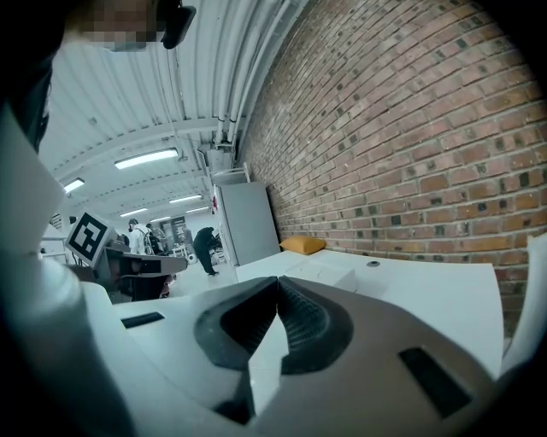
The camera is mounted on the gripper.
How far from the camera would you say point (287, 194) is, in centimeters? 120.8
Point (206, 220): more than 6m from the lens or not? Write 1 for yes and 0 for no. 0
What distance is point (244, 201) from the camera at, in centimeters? 136.3
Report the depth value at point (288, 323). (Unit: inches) 3.4
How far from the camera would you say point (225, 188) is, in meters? 1.283
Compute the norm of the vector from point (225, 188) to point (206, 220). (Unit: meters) 3.755
